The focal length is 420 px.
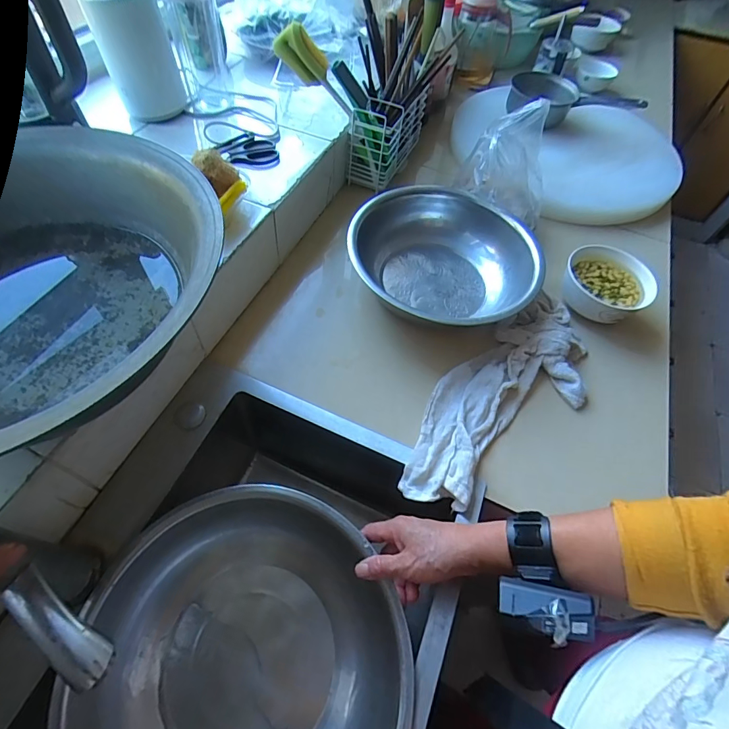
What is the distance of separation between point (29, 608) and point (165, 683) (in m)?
0.20

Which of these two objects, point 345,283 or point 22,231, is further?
point 345,283

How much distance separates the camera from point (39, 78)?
500 mm

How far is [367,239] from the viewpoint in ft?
2.06

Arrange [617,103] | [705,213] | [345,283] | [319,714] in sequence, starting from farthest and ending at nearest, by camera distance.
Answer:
[705,213], [617,103], [345,283], [319,714]

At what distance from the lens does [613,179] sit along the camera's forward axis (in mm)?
844

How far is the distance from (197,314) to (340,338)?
202 mm

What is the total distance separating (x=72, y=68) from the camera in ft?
1.60

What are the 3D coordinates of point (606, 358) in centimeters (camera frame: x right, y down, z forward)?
(35.4, -1.2, 63.5)

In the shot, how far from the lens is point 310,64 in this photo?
0.61 metres

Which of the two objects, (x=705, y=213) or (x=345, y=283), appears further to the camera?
(x=705, y=213)

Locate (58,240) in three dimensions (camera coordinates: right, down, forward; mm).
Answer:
(-381, -155, 489)

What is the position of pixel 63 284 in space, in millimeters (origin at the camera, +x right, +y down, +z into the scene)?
(-351, -95, 461)

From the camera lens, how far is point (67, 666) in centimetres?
29.3

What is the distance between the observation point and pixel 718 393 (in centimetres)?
148.0

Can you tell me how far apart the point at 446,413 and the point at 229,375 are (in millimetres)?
292

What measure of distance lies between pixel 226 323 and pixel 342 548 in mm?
330

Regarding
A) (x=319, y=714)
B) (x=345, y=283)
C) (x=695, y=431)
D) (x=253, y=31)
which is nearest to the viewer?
(x=319, y=714)

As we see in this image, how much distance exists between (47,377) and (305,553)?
330mm

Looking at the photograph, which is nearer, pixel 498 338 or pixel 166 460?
pixel 166 460

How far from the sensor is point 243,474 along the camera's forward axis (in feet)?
2.24

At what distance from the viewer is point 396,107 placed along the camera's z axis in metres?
0.71

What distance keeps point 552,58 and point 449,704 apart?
1.40m
